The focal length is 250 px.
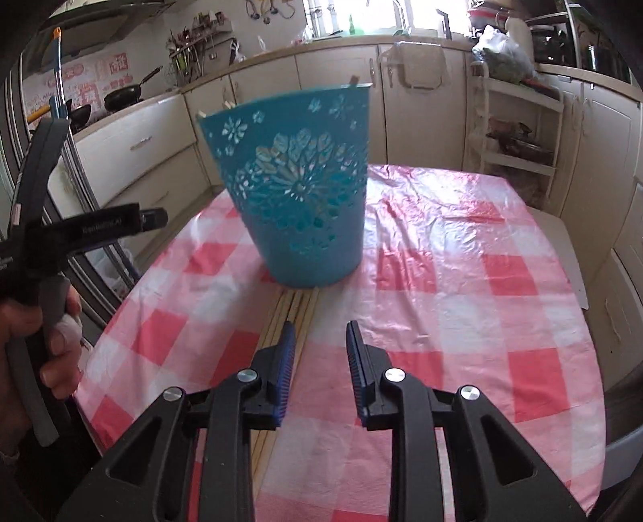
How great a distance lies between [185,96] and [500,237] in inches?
62.34

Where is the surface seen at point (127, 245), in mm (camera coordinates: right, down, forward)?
(-798, -97, 783)

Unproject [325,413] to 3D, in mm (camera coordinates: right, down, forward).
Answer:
(2, 91, 136)

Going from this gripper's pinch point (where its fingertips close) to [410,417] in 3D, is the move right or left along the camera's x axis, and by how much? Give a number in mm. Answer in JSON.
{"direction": "right", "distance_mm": 24}

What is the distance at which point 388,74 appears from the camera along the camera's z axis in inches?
30.22

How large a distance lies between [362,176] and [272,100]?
0.289 feet

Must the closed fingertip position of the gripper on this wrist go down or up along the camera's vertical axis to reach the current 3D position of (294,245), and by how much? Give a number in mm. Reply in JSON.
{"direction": "up", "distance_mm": 54}

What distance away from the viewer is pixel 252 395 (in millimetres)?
72

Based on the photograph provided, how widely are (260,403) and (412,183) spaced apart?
13.93 inches

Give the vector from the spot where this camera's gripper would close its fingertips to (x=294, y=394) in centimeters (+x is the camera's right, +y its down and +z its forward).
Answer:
(-1.9, 4.7, 1.9)

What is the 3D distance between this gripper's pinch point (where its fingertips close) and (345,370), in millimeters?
46

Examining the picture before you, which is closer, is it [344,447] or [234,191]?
[344,447]

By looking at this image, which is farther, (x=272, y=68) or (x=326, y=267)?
(x=272, y=68)

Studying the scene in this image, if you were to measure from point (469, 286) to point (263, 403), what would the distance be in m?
0.20

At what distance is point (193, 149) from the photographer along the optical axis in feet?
4.04

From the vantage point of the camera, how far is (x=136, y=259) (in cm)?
100.1

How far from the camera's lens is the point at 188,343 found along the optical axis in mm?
188

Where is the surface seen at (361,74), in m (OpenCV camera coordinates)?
(0.172, -0.826, 0.802)

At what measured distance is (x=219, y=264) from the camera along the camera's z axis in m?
0.26

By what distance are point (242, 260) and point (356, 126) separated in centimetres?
18.4

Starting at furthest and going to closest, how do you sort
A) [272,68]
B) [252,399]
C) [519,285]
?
[272,68]
[519,285]
[252,399]

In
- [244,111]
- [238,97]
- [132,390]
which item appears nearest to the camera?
[244,111]

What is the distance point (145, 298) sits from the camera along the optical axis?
23.6cm

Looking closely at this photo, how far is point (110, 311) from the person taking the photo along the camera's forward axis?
377 millimetres

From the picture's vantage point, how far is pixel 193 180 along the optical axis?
1.31m

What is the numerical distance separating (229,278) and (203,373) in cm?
10.6

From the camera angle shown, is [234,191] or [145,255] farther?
[145,255]
